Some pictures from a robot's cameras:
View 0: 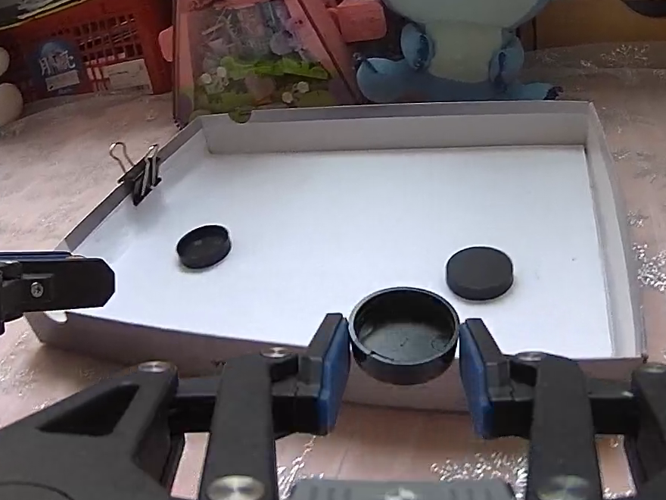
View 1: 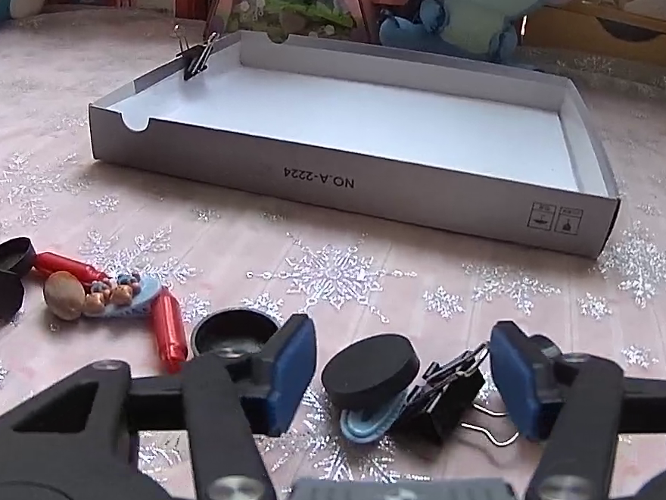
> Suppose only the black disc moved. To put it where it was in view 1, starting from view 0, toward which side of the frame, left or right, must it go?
left
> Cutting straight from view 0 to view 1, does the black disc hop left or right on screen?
left
